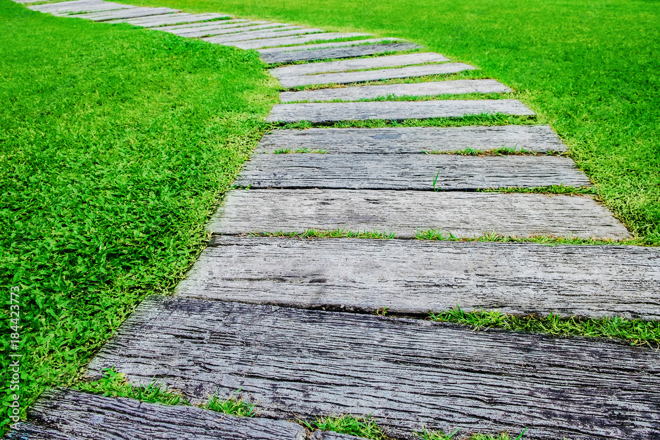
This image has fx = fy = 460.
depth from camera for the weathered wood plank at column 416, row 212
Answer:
111.5 cm
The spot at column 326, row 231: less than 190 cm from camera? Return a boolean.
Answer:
True
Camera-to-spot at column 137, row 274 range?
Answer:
93.0 cm
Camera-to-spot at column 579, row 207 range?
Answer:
110.1 cm
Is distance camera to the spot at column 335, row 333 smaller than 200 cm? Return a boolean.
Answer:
True
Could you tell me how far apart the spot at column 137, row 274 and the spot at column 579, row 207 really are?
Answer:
100.8 cm
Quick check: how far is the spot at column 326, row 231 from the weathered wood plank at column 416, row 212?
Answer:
22.8 cm
